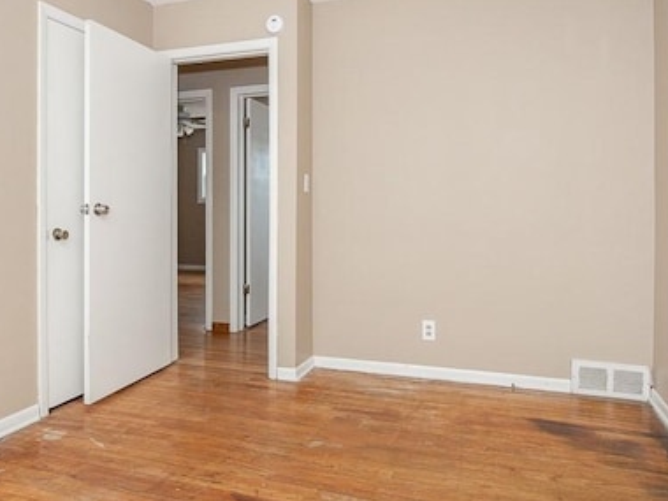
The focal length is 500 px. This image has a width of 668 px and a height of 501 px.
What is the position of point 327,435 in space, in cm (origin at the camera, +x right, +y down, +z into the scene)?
(-3, 86, 246)

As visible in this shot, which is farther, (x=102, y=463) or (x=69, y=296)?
(x=69, y=296)

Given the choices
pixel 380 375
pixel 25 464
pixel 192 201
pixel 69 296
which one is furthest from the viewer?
pixel 192 201

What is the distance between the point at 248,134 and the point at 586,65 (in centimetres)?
272

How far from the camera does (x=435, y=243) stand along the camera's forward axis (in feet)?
10.4

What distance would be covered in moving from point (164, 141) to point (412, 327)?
203cm

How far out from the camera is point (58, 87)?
259 centimetres

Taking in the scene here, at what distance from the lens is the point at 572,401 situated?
2.91 metres

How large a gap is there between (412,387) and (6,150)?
2522 millimetres

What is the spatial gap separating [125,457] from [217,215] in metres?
2.48

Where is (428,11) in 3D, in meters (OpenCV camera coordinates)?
(0.59, -1.50, 3.05)

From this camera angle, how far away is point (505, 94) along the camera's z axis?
2.98 metres

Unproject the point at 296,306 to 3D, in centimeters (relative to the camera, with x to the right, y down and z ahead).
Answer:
(-24, 34, 317)

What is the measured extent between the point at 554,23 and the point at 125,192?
106 inches

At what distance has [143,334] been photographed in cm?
317

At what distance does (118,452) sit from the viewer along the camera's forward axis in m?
2.26

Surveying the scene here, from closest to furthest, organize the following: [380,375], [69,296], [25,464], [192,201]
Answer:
[25,464]
[69,296]
[380,375]
[192,201]

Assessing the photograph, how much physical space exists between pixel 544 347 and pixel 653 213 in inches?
37.4

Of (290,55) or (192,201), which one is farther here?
(192,201)

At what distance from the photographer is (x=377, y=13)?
124 inches

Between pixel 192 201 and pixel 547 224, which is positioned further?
pixel 192 201

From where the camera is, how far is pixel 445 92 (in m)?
3.07

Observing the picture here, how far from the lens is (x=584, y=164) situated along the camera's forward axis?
9.48 feet
